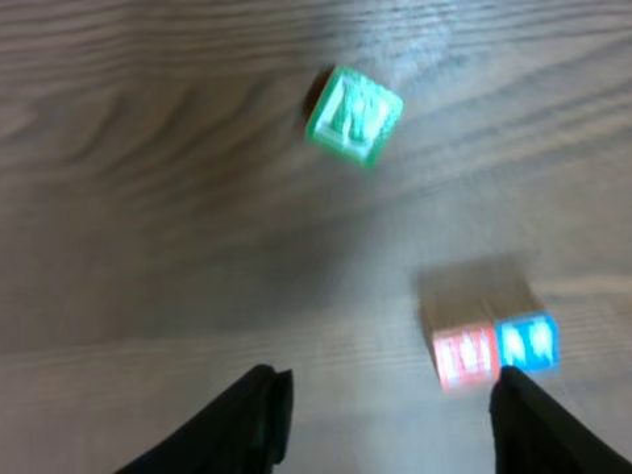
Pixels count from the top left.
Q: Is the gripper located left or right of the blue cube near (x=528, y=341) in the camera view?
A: left
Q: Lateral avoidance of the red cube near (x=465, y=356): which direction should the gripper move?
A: left
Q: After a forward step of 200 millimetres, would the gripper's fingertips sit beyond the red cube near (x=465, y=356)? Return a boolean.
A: true
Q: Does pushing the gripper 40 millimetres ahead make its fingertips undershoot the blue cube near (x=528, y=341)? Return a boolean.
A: true
